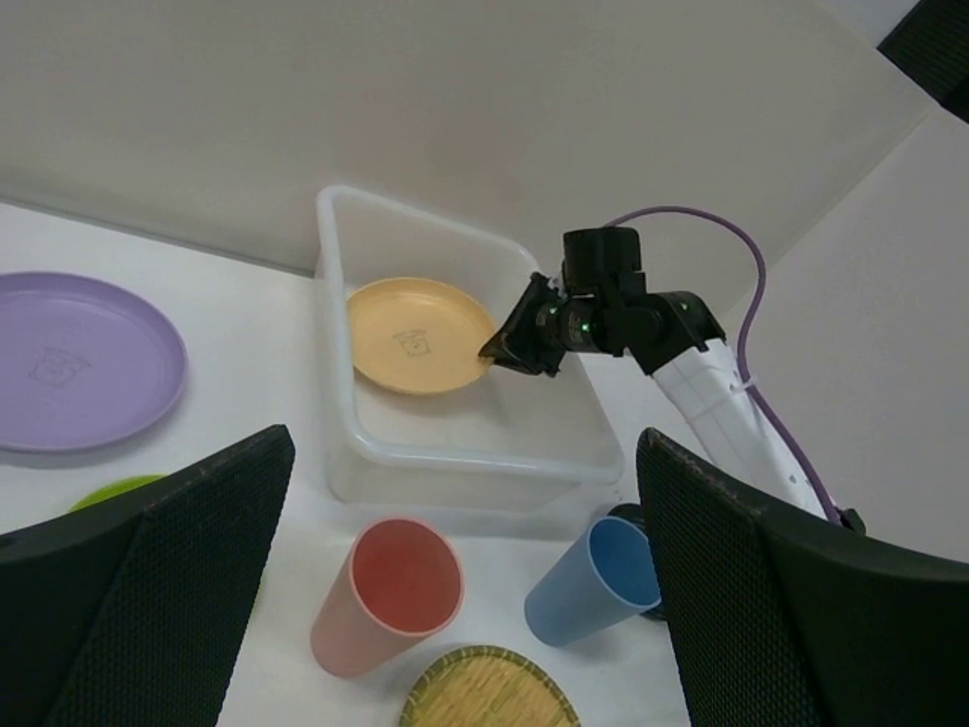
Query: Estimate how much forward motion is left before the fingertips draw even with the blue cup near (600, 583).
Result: About 9.6 cm.
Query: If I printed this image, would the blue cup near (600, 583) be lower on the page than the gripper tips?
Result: Yes.
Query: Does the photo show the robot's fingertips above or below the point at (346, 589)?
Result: Above.
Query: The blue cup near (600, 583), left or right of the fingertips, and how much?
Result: 10.2 cm to the right.
